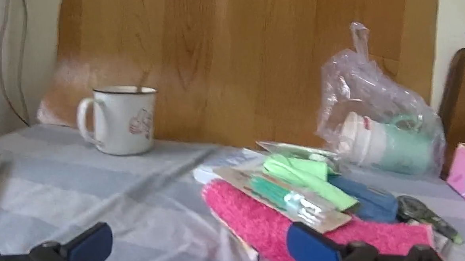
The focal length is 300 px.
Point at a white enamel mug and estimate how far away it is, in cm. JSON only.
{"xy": [121, 122], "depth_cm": 38.1}
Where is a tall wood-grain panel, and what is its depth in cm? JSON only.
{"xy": [236, 23], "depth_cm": 48.5}
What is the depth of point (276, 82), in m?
0.506
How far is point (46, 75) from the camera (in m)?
0.562
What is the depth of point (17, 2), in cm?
50.9
